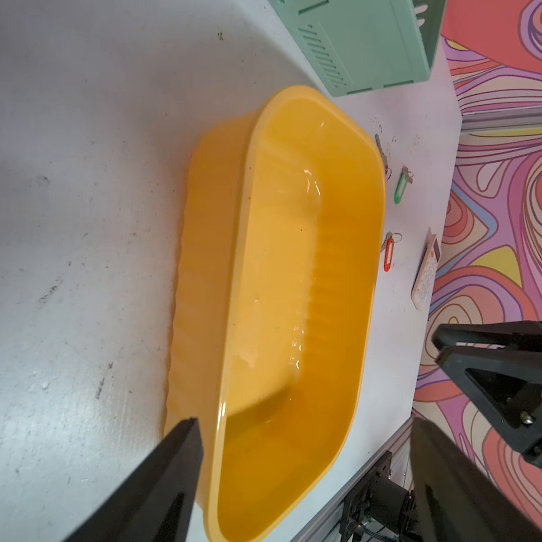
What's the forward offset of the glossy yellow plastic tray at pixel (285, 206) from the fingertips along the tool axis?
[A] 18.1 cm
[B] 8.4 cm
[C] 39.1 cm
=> A
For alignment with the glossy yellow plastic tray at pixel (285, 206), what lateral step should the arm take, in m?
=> 0.014 m left.
